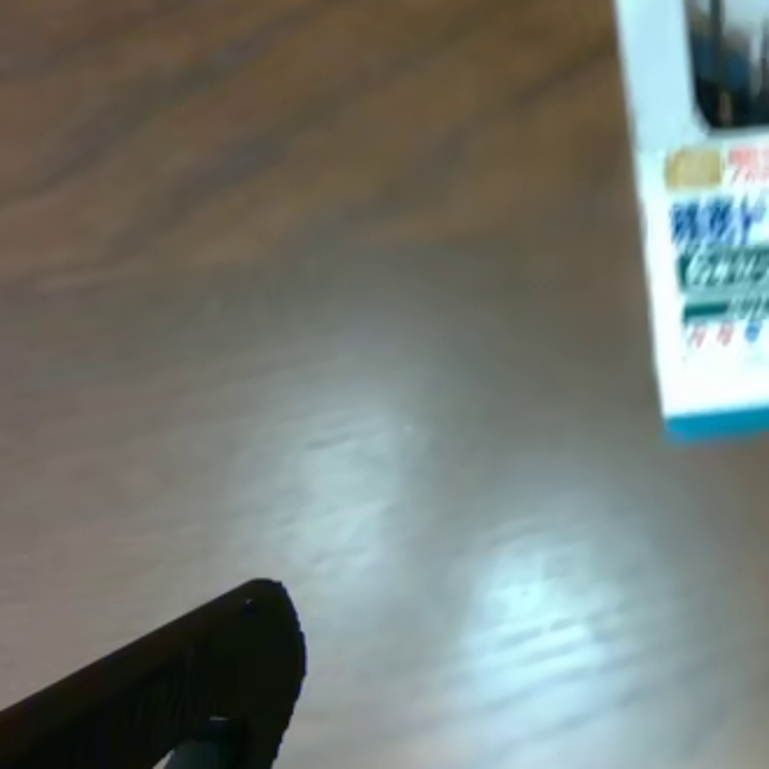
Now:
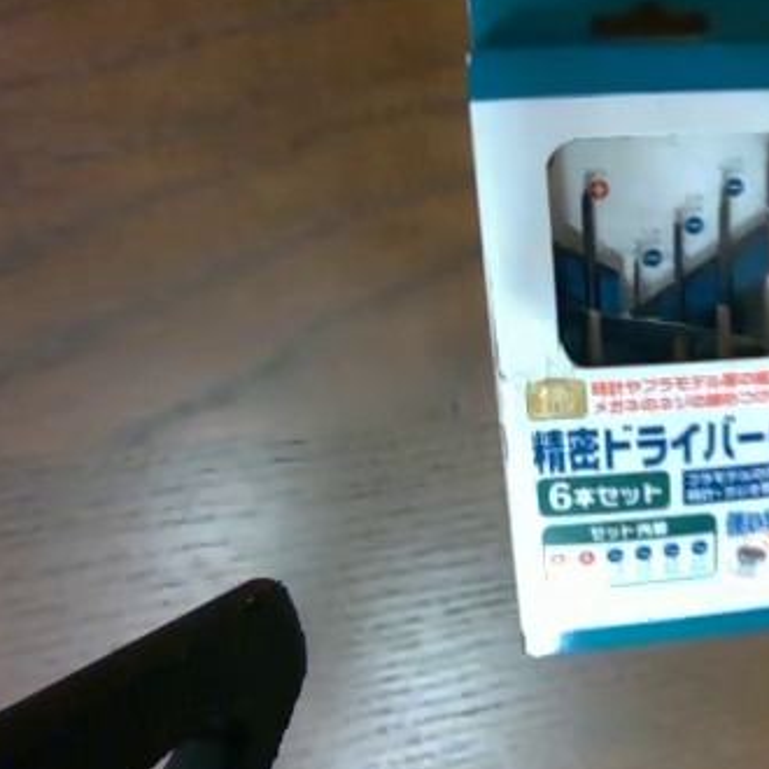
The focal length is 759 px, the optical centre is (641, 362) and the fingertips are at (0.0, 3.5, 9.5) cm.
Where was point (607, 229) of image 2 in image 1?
[734, 10]
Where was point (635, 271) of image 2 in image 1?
[762, 52]
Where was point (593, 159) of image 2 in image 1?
out of view
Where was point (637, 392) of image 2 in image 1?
out of view
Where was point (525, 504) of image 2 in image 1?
[664, 282]
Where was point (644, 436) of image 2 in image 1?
out of view
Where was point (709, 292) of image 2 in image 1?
out of view
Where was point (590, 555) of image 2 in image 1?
[727, 334]
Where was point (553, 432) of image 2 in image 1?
[690, 203]
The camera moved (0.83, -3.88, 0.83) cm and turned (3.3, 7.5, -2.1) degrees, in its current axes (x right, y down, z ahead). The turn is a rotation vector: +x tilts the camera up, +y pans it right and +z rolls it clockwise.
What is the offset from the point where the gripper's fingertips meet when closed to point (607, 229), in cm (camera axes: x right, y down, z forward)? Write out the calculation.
Match in image 1: (734, 10)
Lens distortion: small
Corrected for the turn = (734, 10) rotated by (-3.3, -7.5, 2.1) degrees = (645, 66)
Parallax in y = 66 - 229 = -163 px
Pixels from centre = 66 - 362 = -296 px
Depth = (focal length * move down - pixels from centre * move ahead) / parallax = (759 * (-3.88) - (-296) * 0.83) / (-163) = (-2944.92 - (-245.68)) / (-163) = -2699.24 / (-163) = 16.6 cm
Right of the camera = (x - centre x) * depth / focal length = (607 - 641) * 16.6 / 759 = -0.7 cm
Down from the camera = (y - centre y) * depth / focal length = (229 - 362) * 16.6 / 759 = -2.9 cm
Offset = (right, down, depth) - fingertips = (-0.7, -2.9, 16.6) - (0.0, 3.5, 9.5) = (-0.7, -6.4, 7.1) cm
Between the fingers? no
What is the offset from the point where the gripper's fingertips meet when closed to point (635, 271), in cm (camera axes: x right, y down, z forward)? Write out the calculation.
Match in image 1: (762, 52)
Lens distortion: small
Corrected for the turn = (762, 52) rotated by (-3.3, -7.5, 2.1) degrees = (670, 108)
Parallax in y = 108 - 271 = -163 px
Pixels from centre = 108 - 362 = -254 px
Depth = (focal length * move down - pixels from centre * move ahead) / parallax = (759 * (-3.88) - (-254) * 0.83) / (-163) = (-2944.92 - (-210.82)) / (-163) = -2734.1 / (-163) = 16.8 cm
Right of the camera = (x - centre x) * depth / focal length = (635 - 641) * 16.8 / 759 = -0.1 cm
Down from the camera = (y - centre y) * depth / focal length = (271 - 362) * 16.8 / 759 = -2.0 cm
Offset = (right, down, depth) - fingertips = (-0.1, -2.0, 16.8) - (0.0, 3.5, 9.5) = (-0.1, -5.5, 7.3) cm
Between the fingers? no
